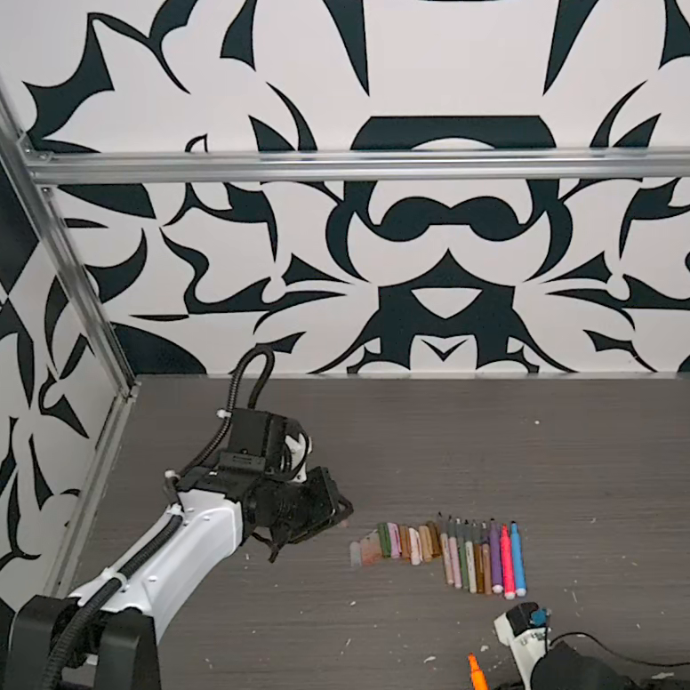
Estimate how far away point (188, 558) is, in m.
0.565
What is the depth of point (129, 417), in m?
1.220
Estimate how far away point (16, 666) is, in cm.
45.7
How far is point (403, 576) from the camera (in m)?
0.980
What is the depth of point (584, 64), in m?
0.862
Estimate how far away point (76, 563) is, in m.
1.040
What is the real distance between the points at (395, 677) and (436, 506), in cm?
28.2
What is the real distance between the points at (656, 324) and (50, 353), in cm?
100.8
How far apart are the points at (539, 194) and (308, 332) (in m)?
0.457
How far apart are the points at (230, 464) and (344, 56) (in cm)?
54.1
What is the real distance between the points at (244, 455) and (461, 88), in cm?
56.9
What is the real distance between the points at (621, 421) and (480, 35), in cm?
65.7
